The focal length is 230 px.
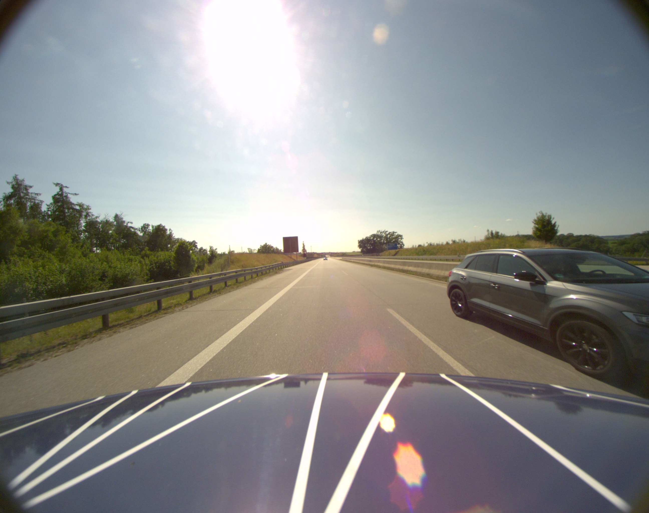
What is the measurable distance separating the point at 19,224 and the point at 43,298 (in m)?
33.2

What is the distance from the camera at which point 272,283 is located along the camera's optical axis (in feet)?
48.7

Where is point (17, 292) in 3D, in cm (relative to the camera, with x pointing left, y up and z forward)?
(2763, -298, 2042)

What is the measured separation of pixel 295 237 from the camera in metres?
79.6

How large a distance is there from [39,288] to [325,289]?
3036cm

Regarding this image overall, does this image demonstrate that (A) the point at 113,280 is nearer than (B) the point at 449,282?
No

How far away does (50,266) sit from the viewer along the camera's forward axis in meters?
25.2

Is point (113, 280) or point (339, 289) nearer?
point (339, 289)

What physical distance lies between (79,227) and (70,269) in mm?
70088

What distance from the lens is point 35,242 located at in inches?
1702

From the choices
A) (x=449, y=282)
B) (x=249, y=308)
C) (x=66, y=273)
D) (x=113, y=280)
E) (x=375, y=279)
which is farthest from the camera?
(x=113, y=280)

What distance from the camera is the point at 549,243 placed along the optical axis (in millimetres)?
29595

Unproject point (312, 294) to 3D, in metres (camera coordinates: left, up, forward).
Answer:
(0.60, -1.56, 10.16)

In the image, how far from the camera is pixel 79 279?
87.4 ft

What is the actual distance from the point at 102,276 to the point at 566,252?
6066 centimetres

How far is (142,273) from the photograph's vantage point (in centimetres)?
3607

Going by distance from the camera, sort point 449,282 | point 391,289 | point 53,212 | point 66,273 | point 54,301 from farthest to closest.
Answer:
point 53,212
point 66,273
point 54,301
point 391,289
point 449,282

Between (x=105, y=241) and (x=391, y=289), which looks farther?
(x=105, y=241)

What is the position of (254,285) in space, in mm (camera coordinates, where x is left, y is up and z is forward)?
(4346, -1627, 13854)

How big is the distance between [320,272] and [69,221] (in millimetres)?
91159

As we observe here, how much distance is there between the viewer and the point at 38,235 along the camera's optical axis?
4508cm

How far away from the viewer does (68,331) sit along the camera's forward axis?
15.0 ft

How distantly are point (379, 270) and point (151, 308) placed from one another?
836 inches
